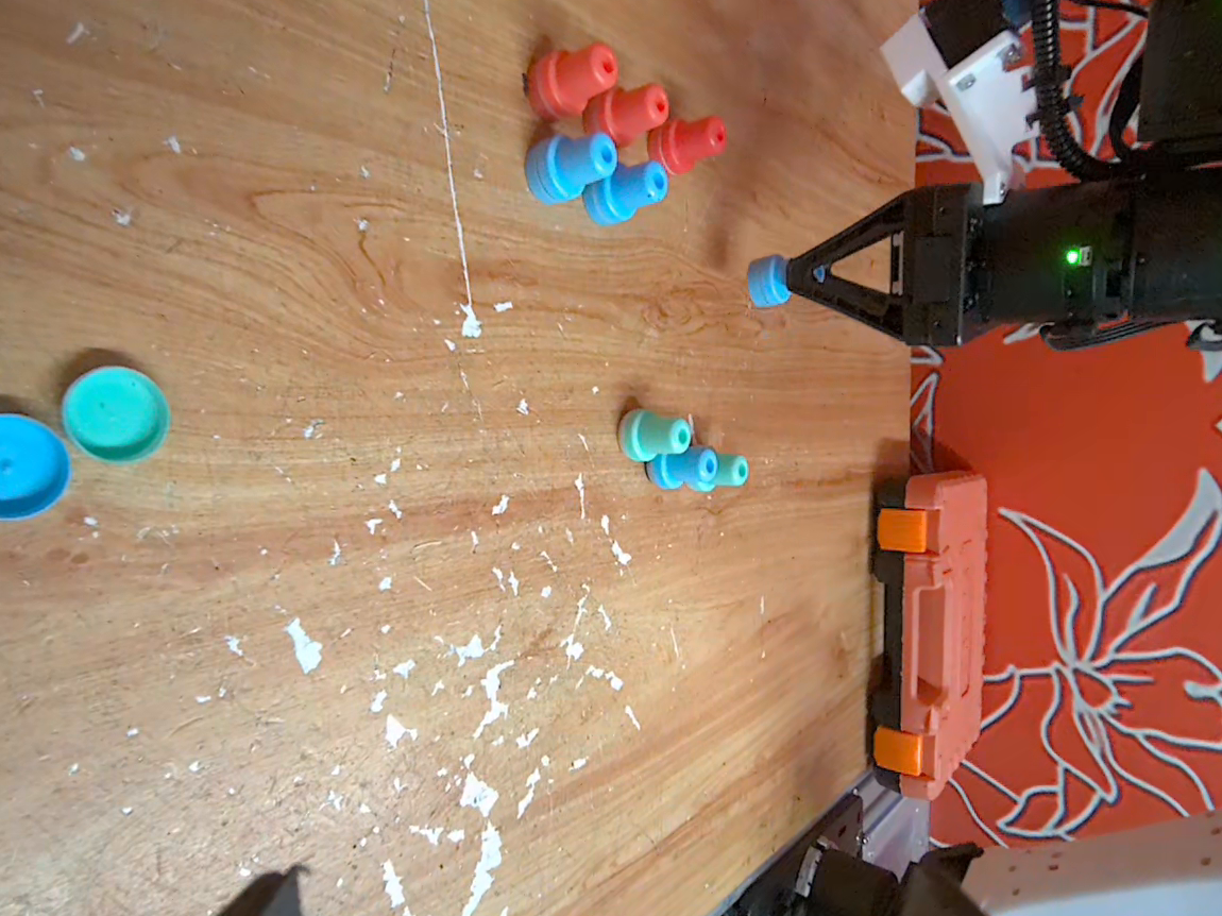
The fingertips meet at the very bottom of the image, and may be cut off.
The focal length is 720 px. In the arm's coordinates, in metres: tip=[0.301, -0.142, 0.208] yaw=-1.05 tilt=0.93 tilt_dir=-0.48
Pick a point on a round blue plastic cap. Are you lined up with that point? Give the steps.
Round blue plastic cap: pixel (9, 457)
Where the gripper would land if lowered vertically: (138, 667)
Gap right in the picture ≈ -0.032 m
Gap up in the picture ≈ 0.060 m
Picture right, in the arm's axes = (cos(yaw), sin(yaw)) = (cos(-1.05), sin(-1.05)) = (0.498, -0.867)
Picture up, in the arm's axes = (-sin(yaw), cos(yaw)) = (0.867, 0.498)
Move = gap right × picture right + gap up × picture up = -0.032 × (0.498, -0.867) + 0.060 × (0.867, 0.498) = (0.036, 0.058) m
New position = tip + move = (0.301, -0.142) + (0.036, 0.058) = (0.337, -0.084) m
Length of the move = √(0.036² + 0.058²) = 0.068 m
Lined up (within 0.02 m)? 0.068 ≥ 0.02, so no
